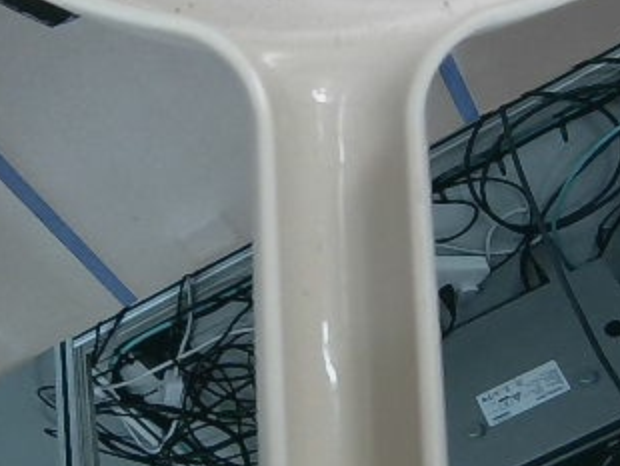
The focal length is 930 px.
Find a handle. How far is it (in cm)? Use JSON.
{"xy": [347, 307], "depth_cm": 16.0}
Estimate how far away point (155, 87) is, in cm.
51.7
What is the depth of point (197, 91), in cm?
52.5
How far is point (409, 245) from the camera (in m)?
0.157
